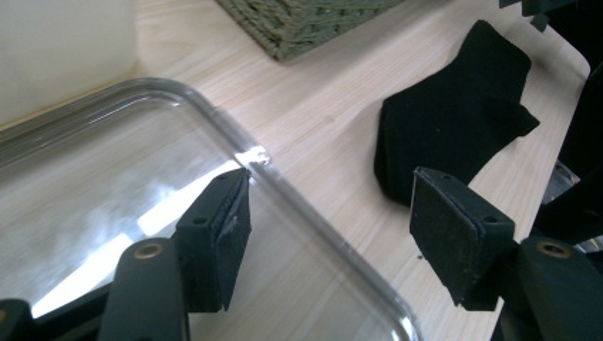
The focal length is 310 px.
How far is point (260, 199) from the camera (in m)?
0.156
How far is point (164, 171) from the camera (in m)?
0.145
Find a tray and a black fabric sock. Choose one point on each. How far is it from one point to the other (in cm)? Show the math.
Tray: pixel (110, 164), depth ≈ 13.8 cm
Black fabric sock: pixel (457, 117), depth ≈ 23.4 cm
Offset in the image plane ≈ 20.8 cm
Depth offset = 23.4 - 13.8 = 9.6 cm
Total distance = √(offset in the image plane² + depth offset²) = √(20.8² + 9.6²) = 22.9 cm
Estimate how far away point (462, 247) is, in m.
0.075
